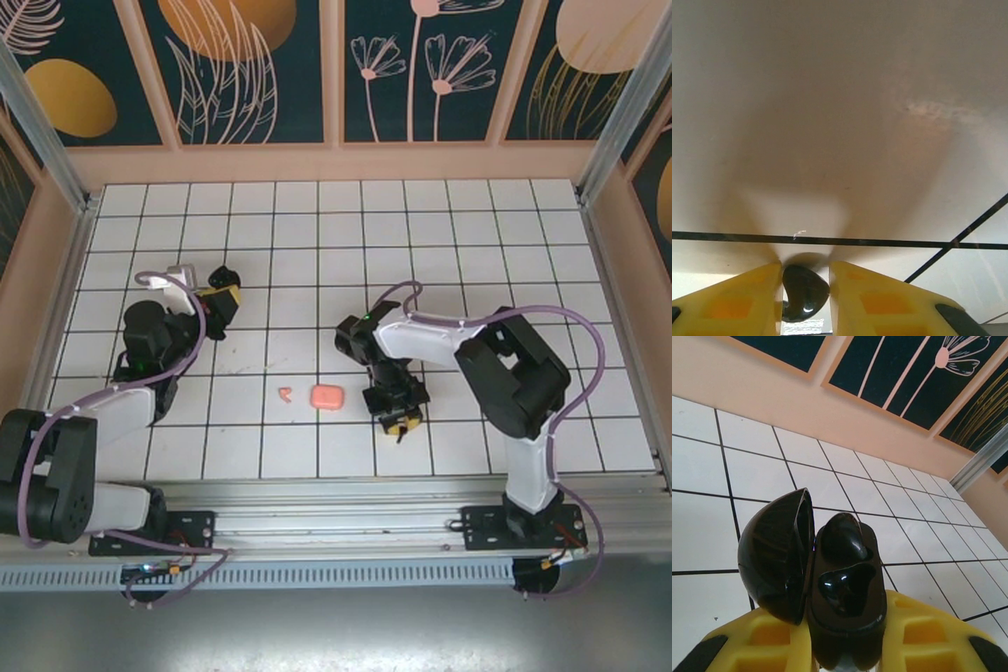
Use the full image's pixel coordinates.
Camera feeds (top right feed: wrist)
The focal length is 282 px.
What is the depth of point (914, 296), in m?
0.066
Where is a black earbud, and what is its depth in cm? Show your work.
Location: (803, 287)
Edge pixels: (806, 266), (806, 319)
Apparent size = 319 - 266 = 53 px
Physical size: about 1.7 cm
Depth = focal length * physical size / apparent size = 282 * 1.7 / 53 = 9.0 cm
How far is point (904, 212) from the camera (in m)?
0.078
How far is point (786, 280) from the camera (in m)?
0.091
